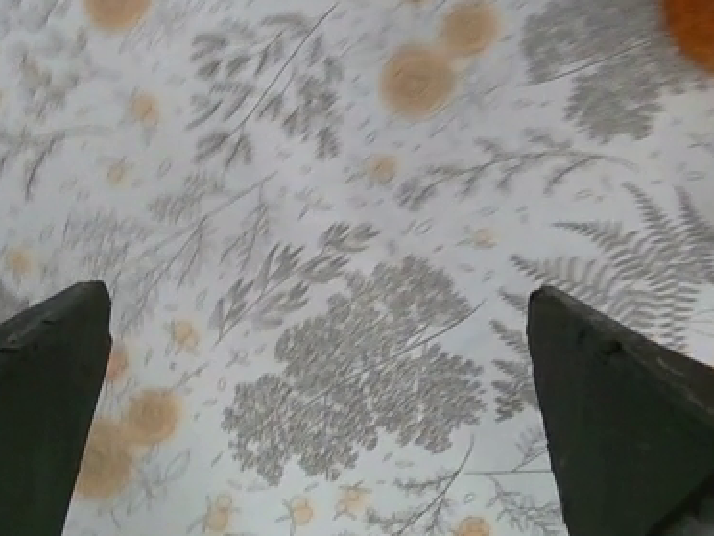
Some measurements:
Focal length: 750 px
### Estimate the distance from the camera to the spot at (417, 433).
0.418 metres

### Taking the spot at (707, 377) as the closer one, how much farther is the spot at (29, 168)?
0.326 metres

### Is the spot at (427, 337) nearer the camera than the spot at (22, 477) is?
no

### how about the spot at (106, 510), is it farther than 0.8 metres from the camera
no

